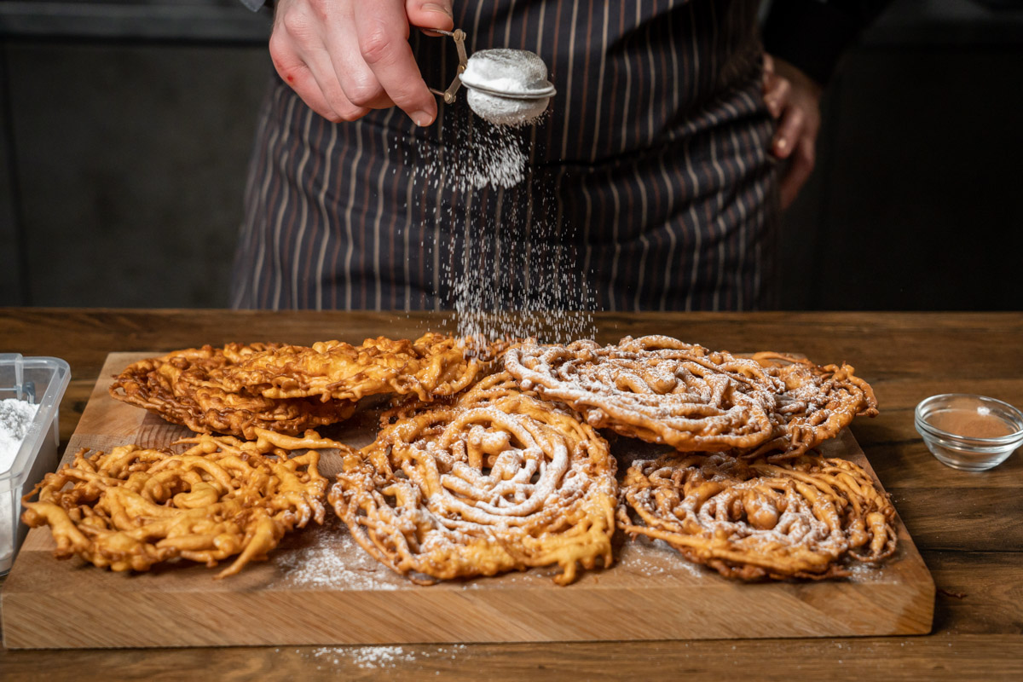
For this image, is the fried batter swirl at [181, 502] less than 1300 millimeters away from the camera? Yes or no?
Yes
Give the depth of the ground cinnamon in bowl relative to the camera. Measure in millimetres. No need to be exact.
Around 843 millimeters
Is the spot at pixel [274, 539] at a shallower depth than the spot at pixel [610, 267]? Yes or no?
Yes
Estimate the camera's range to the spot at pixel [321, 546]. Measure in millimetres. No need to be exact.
Around 703 millimeters
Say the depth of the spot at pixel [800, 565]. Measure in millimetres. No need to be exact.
Around 678 millimeters
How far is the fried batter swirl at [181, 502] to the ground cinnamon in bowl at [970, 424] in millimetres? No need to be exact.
Around 461 millimeters
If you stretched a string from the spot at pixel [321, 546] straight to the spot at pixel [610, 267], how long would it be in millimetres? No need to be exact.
Around 410 millimeters
